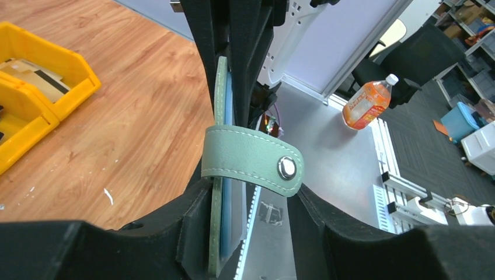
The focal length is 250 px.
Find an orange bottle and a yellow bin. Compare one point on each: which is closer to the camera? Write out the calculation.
Orange bottle: at (366, 105), depth ≈ 79.1 cm
Yellow bin: at (23, 46), depth ≈ 47.6 cm
Comparison: 47.6 < 79.1
Closer: yellow bin
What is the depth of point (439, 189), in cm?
245.5
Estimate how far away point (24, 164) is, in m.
0.401
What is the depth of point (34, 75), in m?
0.483
